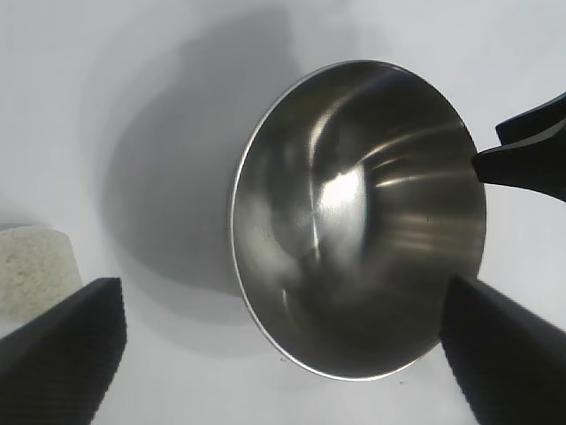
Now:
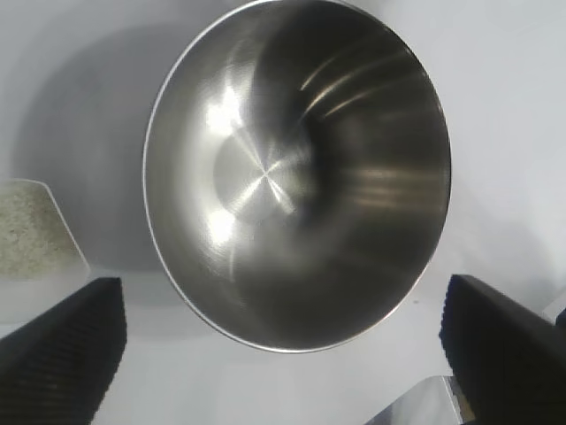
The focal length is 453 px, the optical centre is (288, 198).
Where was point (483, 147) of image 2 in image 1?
hidden
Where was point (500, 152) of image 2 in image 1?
[494, 241]
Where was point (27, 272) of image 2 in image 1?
[27, 315]
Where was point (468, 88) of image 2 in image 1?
hidden
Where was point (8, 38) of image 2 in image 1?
[49, 92]
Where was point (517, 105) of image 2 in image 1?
[512, 198]
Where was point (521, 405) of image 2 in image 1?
on the gripper
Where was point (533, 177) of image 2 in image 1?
[524, 268]
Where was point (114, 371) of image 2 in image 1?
on the gripper
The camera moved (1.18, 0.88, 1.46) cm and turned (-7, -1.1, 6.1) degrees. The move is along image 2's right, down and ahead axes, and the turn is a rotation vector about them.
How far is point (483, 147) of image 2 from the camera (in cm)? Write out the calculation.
Same point in image 1: hidden, so can't triangulate
Depth by eye ≈ 44.4 cm
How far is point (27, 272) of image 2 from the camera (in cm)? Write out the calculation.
Same point in image 1: (27, 315)
Lens distortion: small
With the camera's turn undone = (27, 315) rotated by (7, 1.1, -6.1) degrees = (56, 282)
Shift in x = 56 - 27 = 29 px
Pixels from centre = 56 - 288 = -232 px
Depth = (focal length · move right - pixels from centre · move ahead) / shift = (453 · 1.18 - (-232) · 1.46) / 29 = (534.54 - (-338.72)) / 29 = 873.26 / 29 = 30.1 cm
